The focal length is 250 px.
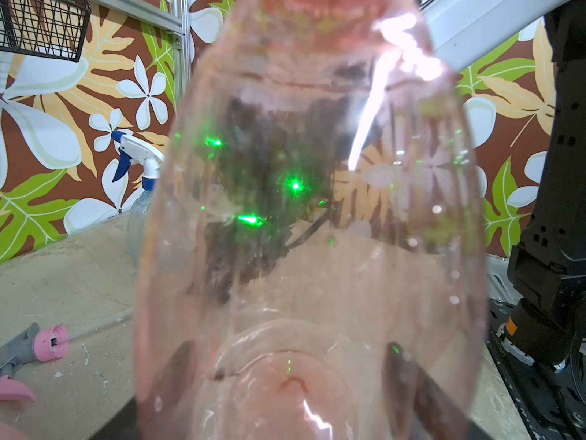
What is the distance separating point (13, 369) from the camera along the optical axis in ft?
0.77

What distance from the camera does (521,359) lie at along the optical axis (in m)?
0.33

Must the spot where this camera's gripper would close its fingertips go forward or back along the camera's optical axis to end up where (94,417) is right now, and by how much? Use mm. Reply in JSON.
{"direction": "forward", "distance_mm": 124}

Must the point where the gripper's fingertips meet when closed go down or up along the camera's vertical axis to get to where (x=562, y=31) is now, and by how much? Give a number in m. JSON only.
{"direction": "up", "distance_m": 0.210}

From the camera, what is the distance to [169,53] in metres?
0.62

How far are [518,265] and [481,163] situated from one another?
0.30 meters

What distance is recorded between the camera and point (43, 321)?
293 mm

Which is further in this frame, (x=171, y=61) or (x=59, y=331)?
(x=171, y=61)

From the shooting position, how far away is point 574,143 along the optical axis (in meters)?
0.24

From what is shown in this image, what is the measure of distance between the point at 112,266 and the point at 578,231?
59.7 centimetres

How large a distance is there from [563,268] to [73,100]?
29.77 inches

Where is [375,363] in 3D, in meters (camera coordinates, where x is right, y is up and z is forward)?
(0.081, -0.131, 0.242)

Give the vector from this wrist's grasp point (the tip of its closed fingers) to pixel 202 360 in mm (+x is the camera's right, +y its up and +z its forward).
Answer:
(-74, -59, 109)

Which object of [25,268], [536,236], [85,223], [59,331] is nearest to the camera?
[59,331]

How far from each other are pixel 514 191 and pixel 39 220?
37.08 inches

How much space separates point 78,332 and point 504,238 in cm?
80.7

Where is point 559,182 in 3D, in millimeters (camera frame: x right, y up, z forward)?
(273, 36, 253)

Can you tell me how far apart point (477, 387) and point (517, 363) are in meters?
0.08

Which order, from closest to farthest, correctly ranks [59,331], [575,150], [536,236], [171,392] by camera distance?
[171,392], [575,150], [59,331], [536,236]

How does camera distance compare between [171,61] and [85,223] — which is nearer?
[85,223]

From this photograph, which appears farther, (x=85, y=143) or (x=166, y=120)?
(x=166, y=120)

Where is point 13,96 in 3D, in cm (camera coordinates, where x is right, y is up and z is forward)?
(-42.2, 17.4, 36.5)

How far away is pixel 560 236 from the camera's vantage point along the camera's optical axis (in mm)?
261

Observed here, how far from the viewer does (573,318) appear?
11.19 inches

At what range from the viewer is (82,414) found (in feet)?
0.72

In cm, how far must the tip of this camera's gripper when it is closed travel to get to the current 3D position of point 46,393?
28.6

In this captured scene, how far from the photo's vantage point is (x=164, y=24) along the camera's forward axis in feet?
1.83
